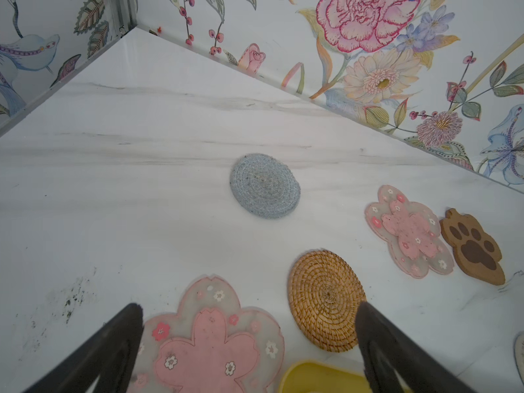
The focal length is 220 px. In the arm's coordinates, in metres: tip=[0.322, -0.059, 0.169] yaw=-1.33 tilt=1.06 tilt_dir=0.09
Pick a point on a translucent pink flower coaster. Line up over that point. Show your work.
Translucent pink flower coaster: at (210, 343)
Going straight down, the gripper lands at: (208, 334)
Offset right in the image ≈ 0.003 m
Offset up in the image ≈ -0.007 m
Image right, in the arm's axes = (cos(yaw), sin(yaw)) = (cos(-1.33), sin(-1.33)) = (0.238, -0.971)
Image up, in the arm's axes = (-sin(yaw), cos(yaw)) = (0.971, 0.238)
Move = offset right * image right + offset up * image up = 0.003 * (0.238, -0.971) + (-0.007) * (0.971, 0.238) = (-0.006, -0.005) m
Goal = tip + move = (0.322, -0.059) + (-0.006, -0.005) = (0.316, -0.064) m
Length of the move = sqrt((-0.006)^2 + (-0.005)^2) = 0.008 m
Lined up already (within 0.02 m)? 0.008 < 0.02, so yes
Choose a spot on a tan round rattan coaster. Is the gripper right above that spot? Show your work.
Tan round rattan coaster: at (325, 299)
Going straight down, the gripper lands at: (208, 334)
Offset right in the image ≈ 0.140 m
Offset up in the image ≈ 0.034 m
Image right, in the arm's axes = (cos(yaw), sin(yaw)) = (cos(-1.33), sin(-1.33)) = (0.238, -0.971)
Image up, in the arm's axes = (-sin(yaw), cos(yaw)) = (0.971, 0.238)
Move = offset right * image right + offset up * image up = 0.140 * (0.238, -0.971) + 0.034 * (0.971, 0.238) = (0.066, -0.128) m
Goal = tip + move = (0.322, -0.059) + (0.066, -0.128) = (0.388, -0.187) m
Length of the move = sqrt(0.066^2 + (-0.128)^2) = 0.144 m
Lined up (within 0.02 m)? 0.144 >= 0.02, so no
